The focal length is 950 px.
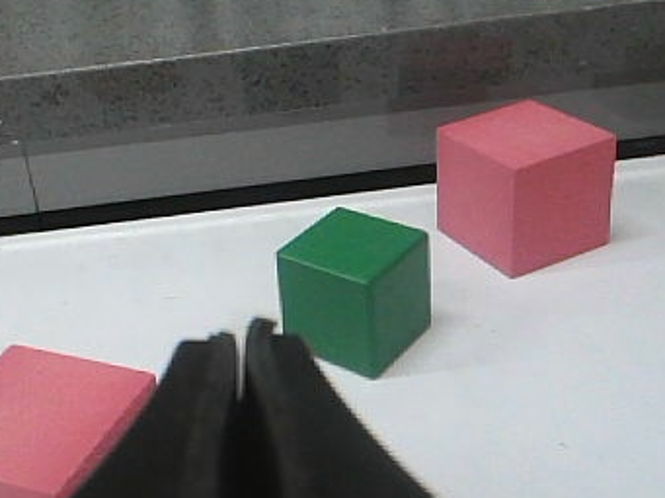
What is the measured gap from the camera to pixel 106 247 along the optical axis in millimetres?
523

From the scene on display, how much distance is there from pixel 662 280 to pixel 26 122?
1.090 ft

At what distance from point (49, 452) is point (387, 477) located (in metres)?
0.229

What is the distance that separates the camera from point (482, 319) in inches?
17.66

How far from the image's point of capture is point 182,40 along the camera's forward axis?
0.528 metres

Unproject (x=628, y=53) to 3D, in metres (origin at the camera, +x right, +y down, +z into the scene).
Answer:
(0.161, -0.107, 0.539)

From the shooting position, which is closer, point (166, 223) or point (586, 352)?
point (586, 352)

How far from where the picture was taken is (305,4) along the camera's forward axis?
1.864 ft

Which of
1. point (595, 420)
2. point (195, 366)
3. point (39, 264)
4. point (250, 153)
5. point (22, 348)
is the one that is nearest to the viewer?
point (195, 366)

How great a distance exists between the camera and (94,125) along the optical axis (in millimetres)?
516

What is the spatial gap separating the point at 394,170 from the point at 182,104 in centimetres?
13.4

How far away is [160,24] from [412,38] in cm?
15.3

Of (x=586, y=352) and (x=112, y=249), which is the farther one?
(x=112, y=249)

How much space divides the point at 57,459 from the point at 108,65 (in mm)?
267

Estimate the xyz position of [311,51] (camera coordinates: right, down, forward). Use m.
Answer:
(-0.011, -0.106, 0.511)

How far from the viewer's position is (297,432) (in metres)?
0.095

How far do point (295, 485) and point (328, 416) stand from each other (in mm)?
15

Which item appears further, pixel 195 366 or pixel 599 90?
pixel 599 90

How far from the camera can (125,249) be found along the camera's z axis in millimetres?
520

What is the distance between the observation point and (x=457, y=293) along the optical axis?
466mm

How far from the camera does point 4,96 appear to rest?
0.498 metres

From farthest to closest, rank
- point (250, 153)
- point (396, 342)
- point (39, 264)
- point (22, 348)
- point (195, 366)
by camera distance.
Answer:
point (250, 153) > point (39, 264) > point (396, 342) > point (22, 348) > point (195, 366)

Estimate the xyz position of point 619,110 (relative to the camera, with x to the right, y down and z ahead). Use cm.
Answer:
(16.1, -7.9, 55.8)
